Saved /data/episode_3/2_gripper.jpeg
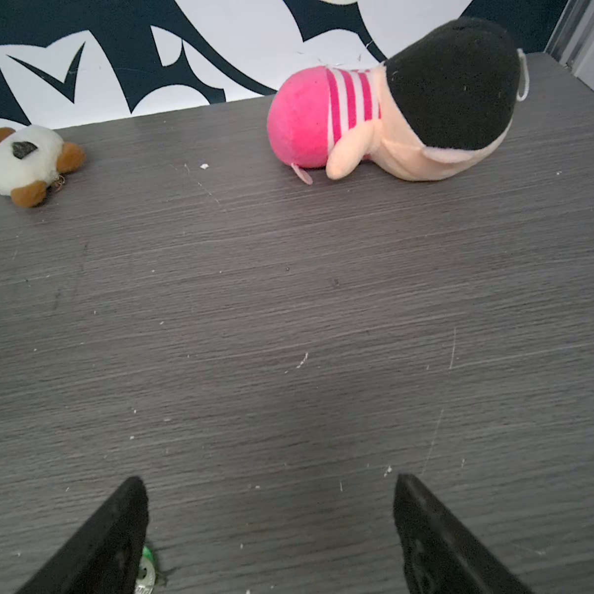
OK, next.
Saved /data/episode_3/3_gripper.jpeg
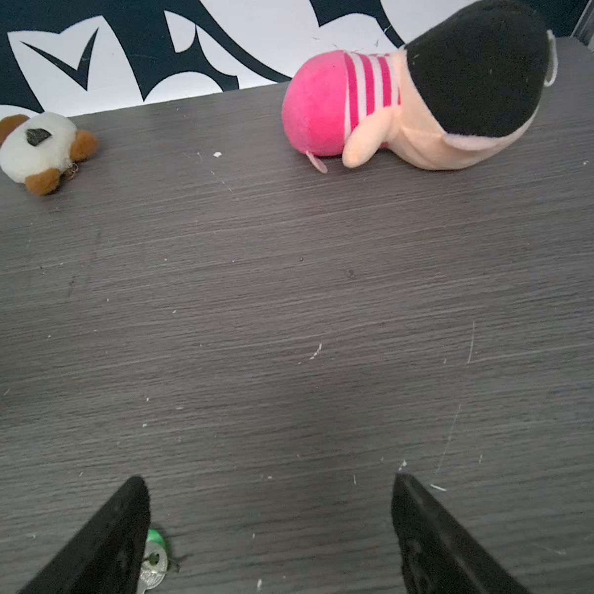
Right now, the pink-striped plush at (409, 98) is 25.3 cm from the gripper tips.
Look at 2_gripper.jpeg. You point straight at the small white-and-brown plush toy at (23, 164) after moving 22.1 cm to the left and 5.5 cm up.
